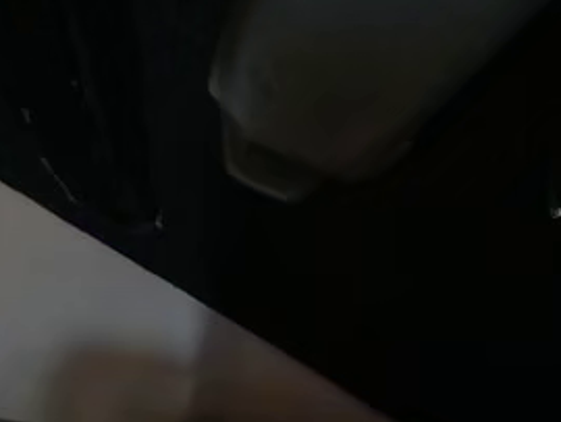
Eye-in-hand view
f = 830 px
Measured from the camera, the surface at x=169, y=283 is 60.4 cm away.
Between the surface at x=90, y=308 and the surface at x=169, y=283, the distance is 6.1 cm.
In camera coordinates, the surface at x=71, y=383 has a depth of 60.5 cm.
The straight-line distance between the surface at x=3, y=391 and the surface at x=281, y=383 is 20.9 cm.
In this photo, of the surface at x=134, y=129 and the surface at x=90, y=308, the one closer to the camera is the surface at x=134, y=129.
